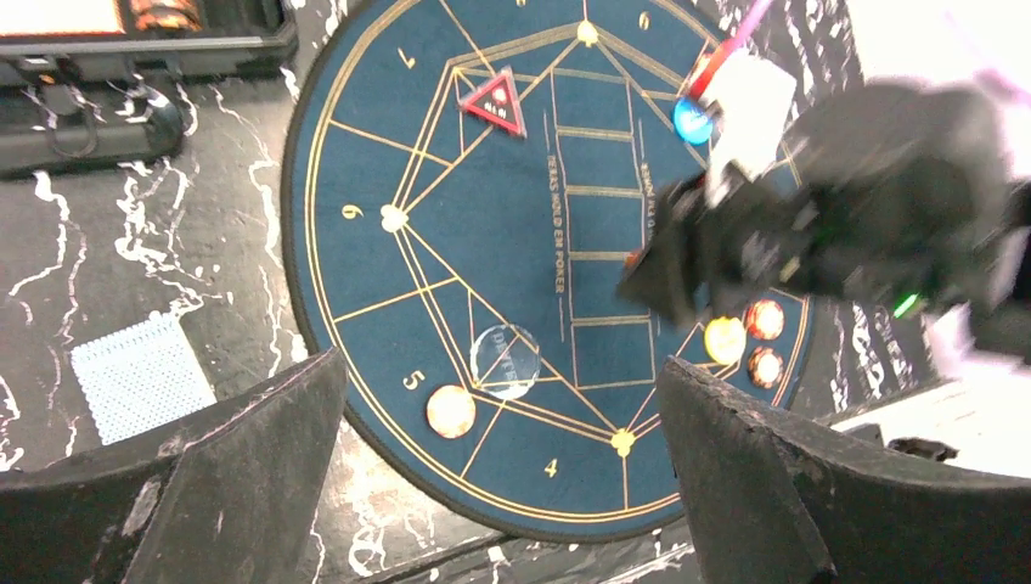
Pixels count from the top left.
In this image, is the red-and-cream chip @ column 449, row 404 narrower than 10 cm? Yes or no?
yes
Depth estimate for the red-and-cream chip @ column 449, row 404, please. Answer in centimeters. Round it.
43 cm
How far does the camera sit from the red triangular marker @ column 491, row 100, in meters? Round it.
0.48 m
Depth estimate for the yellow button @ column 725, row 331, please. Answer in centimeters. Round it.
55 cm
